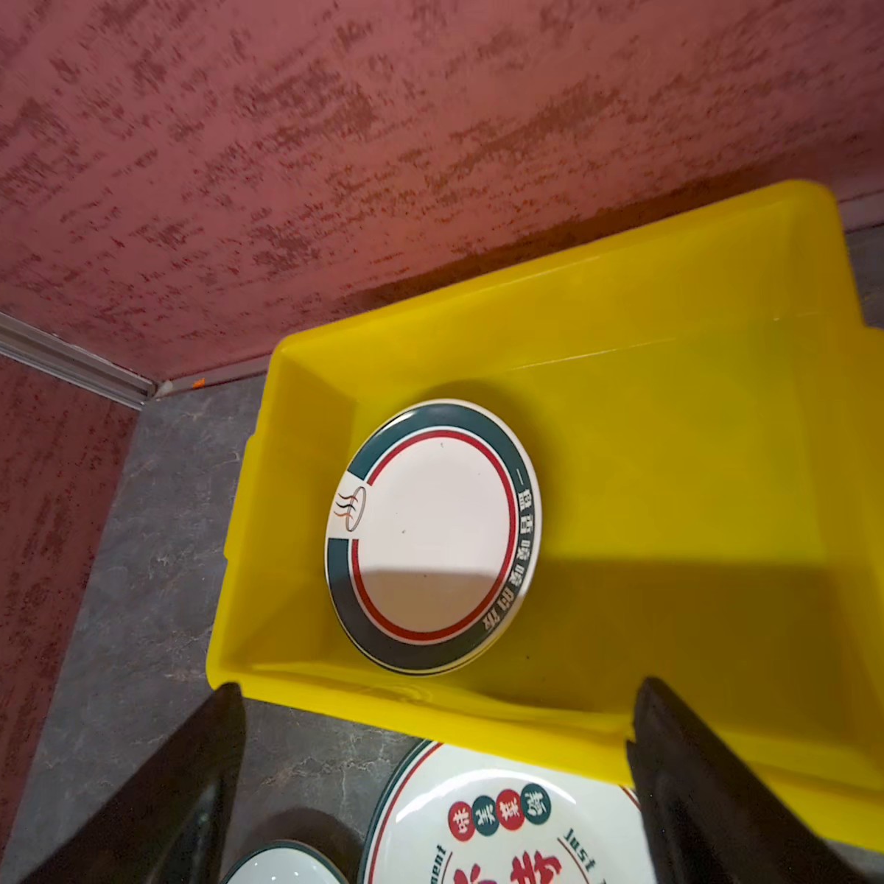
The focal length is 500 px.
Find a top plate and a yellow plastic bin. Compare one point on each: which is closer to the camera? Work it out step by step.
Top plate: at (437, 517), depth ~ 36.8 cm
Yellow plastic bin: at (693, 381), depth ~ 31.4 cm
Depths: 31.4 < 36.8
Closer to the camera: yellow plastic bin
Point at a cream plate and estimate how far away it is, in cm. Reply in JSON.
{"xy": [476, 818], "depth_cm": 29.7}
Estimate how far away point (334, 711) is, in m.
0.268
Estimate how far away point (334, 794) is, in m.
0.358
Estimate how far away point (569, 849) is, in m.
0.268
